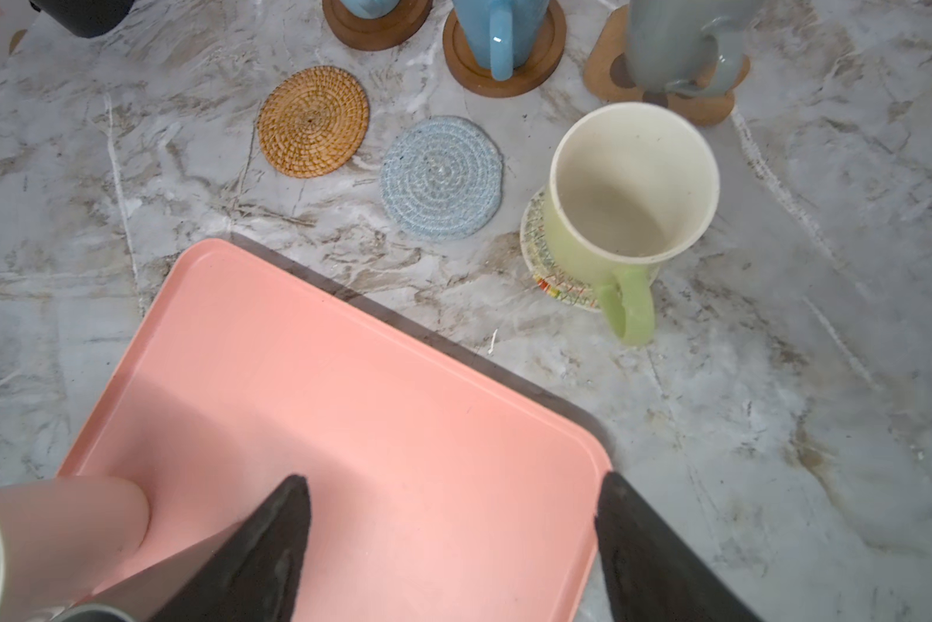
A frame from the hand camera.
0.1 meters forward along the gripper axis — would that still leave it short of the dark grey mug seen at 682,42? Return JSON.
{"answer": true}
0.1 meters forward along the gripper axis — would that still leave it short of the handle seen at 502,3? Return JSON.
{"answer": true}
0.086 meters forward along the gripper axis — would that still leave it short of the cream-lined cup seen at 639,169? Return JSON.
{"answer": true}
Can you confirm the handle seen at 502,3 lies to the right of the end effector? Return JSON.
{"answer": true}
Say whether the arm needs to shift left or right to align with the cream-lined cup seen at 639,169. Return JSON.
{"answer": "right"}
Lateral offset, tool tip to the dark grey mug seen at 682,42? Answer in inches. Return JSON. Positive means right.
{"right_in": 6.0}
